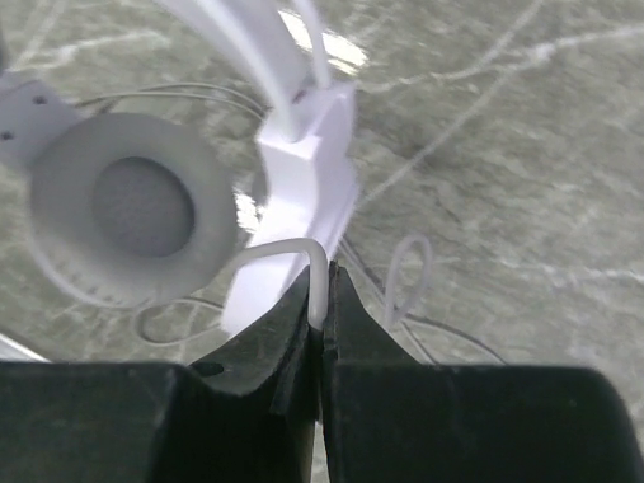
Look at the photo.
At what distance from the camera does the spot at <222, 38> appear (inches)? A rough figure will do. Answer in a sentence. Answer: The spot at <222, 38> sits 5 in from the camera.
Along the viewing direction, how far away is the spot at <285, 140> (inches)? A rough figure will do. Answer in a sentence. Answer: The distance from the camera to the spot at <285, 140> comes out to 6 in.
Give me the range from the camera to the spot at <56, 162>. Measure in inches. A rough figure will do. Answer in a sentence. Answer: Measured from the camera, the spot at <56, 162> is 9 in away.
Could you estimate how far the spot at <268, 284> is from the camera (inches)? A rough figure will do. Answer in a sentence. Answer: Relative to the camera, the spot at <268, 284> sits at a depth of 7 in.
